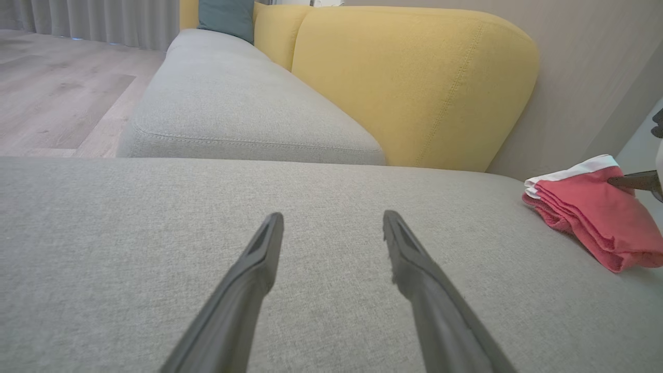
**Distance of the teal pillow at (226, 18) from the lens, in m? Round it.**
2.11 m.

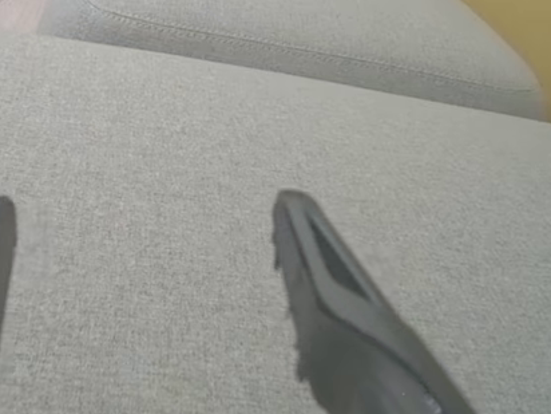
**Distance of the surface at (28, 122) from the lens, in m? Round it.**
0.34 m.

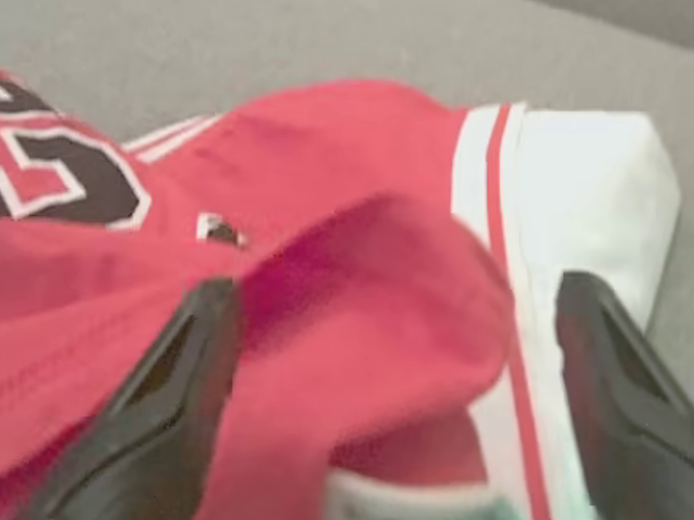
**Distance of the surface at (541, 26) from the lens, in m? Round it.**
0.33 m.

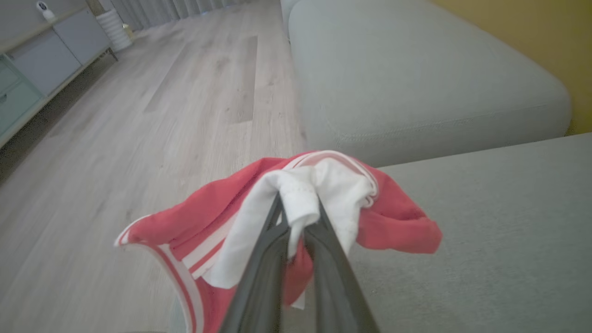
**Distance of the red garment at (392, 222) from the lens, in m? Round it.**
0.13 m.

